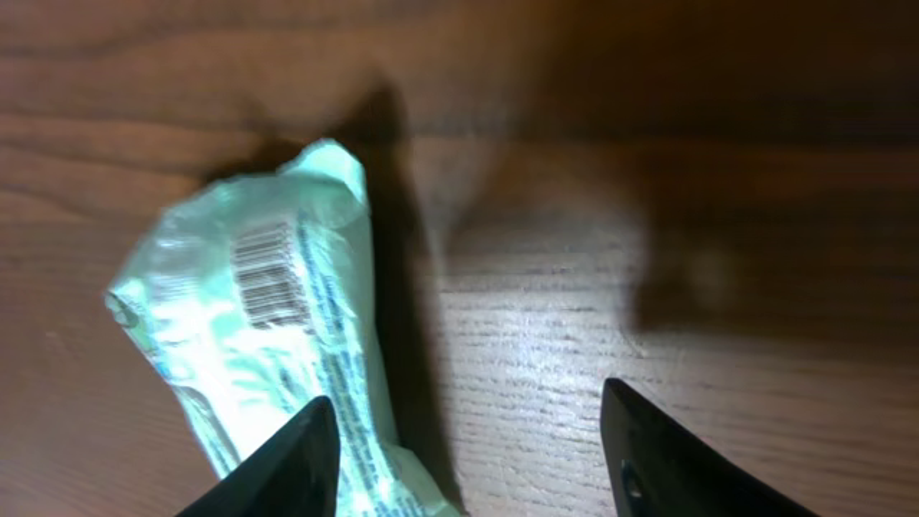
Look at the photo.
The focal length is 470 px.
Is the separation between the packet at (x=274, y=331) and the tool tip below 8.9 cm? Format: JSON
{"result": true}
